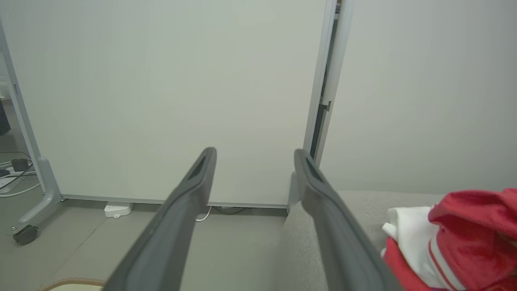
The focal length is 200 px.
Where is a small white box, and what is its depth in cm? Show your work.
Position in the image: (117, 209)
Edges: (104, 209), (130, 210)
Apparent size = sqrt((130 - 104)^2 + (210 - 209)^2) = 26 px
Real size ≈ 9.7 cm
Distance = focal length * real size / apparent size = 200 * 9.7 / 26 = 74.6 cm
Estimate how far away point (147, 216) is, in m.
0.786
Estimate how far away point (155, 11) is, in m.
0.530
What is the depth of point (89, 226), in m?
0.719
